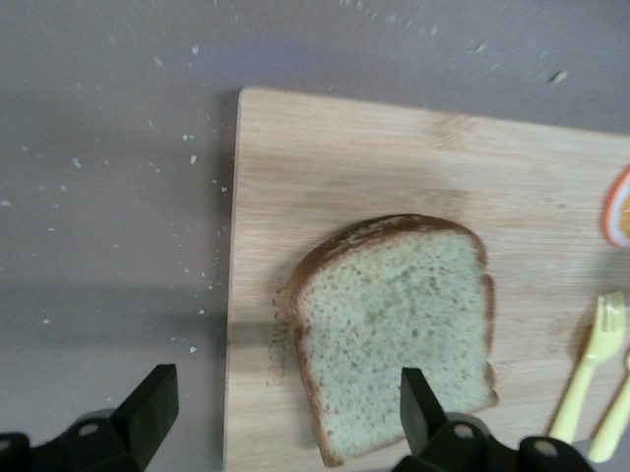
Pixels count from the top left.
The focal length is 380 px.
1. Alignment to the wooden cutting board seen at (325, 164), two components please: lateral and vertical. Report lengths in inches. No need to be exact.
Right 1 inch; up 4 inches.
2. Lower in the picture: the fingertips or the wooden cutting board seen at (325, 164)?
In the picture, the fingertips appear lower than the wooden cutting board seen at (325, 164).
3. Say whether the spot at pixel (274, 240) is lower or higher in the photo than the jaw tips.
In the photo, the spot at pixel (274, 240) appears higher than the jaw tips.
